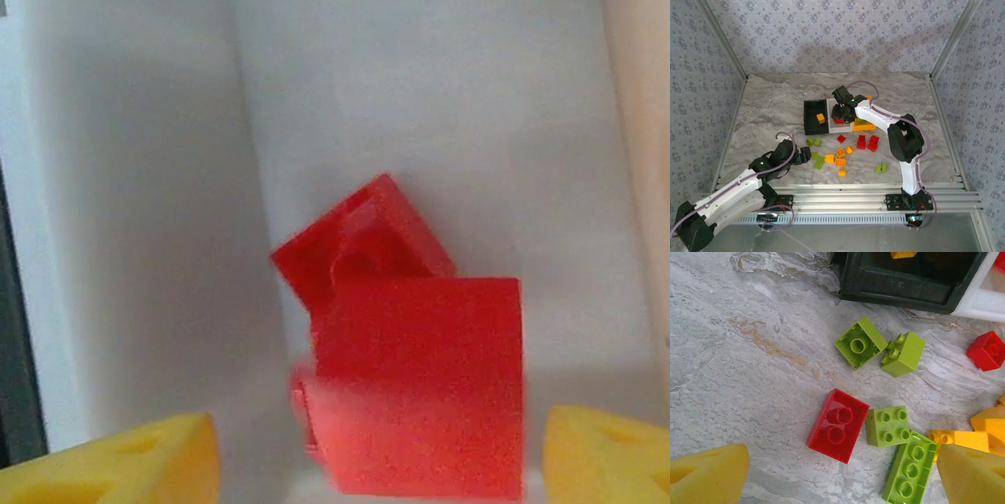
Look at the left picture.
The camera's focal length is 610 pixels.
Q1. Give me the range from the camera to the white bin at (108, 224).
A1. 11.7 cm

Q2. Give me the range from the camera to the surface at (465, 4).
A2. 15.0 cm

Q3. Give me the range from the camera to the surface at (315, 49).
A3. 16.4 cm

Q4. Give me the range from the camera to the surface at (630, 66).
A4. 12.1 cm

